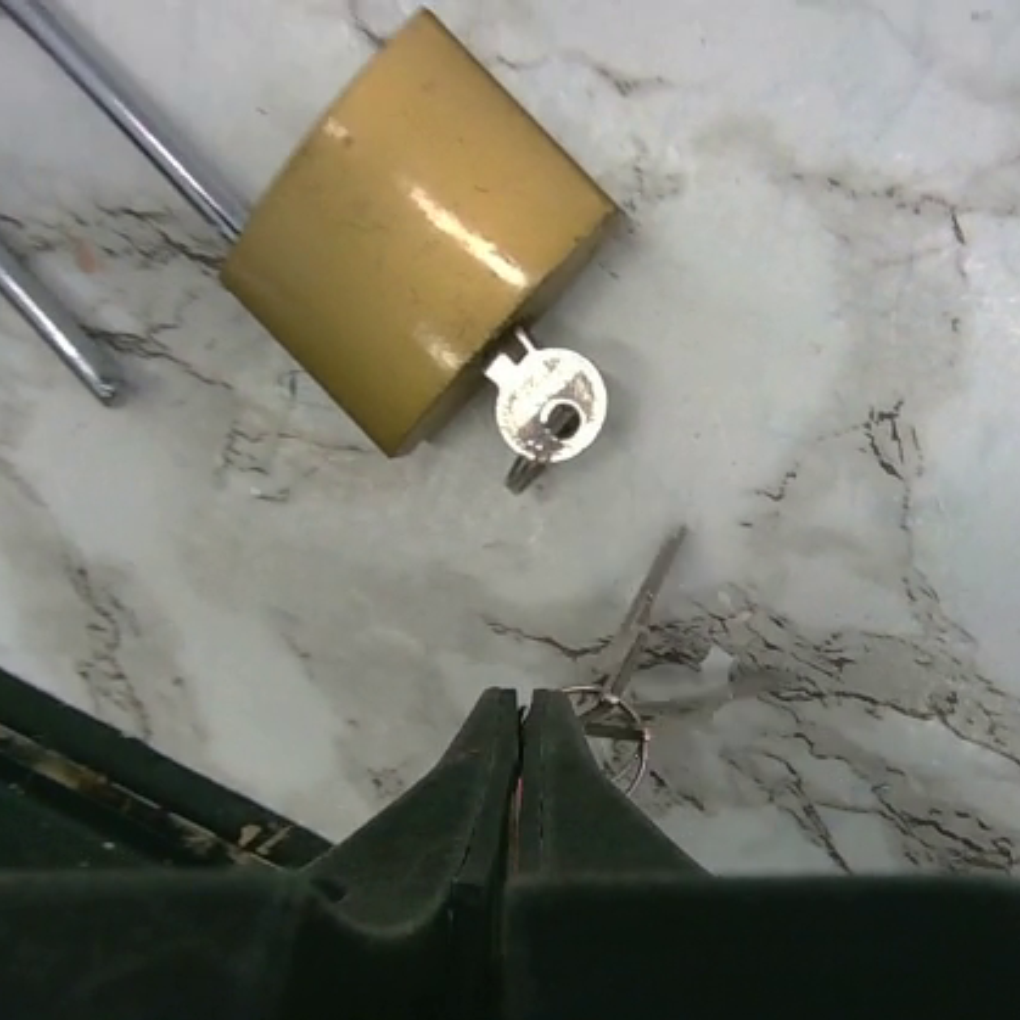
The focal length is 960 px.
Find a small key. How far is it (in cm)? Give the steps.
Pixel: (553, 388)
Edges: (498, 415), (605, 393)
Apparent size = sqrt((605 - 498)**2 + (415 - 393)**2) = 109 px
Actual size ~ 1.9 cm
Distance = focal length * actual size / apparent size = 960 * 1.9 / 109 = 16.7 cm
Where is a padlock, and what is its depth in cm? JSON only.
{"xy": [424, 225], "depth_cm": 15.1}
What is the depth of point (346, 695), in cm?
19.4
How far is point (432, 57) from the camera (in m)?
0.148
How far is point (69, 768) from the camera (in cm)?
21.8
